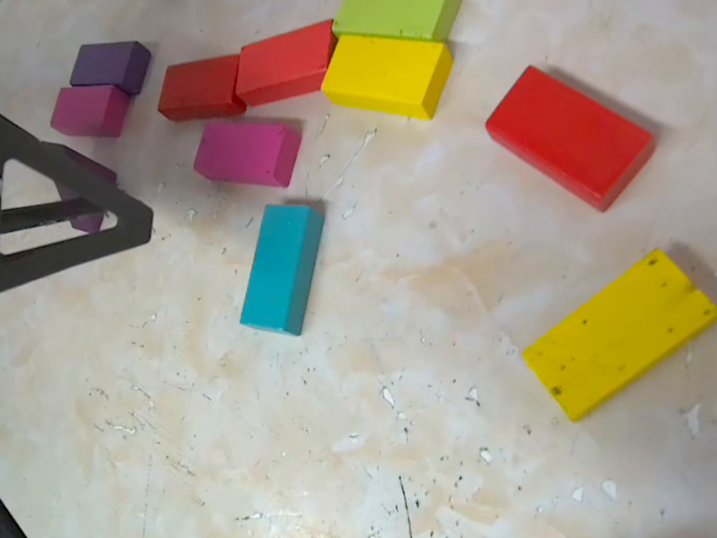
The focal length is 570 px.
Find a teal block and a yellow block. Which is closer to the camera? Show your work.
Teal block: at (293, 225), depth ≈ 29.0 cm
Yellow block: at (647, 313), depth ≈ 20.5 cm
Compare the depths: 20.5 < 29.0
Answer: yellow block
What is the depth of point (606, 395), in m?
0.206
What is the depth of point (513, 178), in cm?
25.6
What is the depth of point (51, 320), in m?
0.397
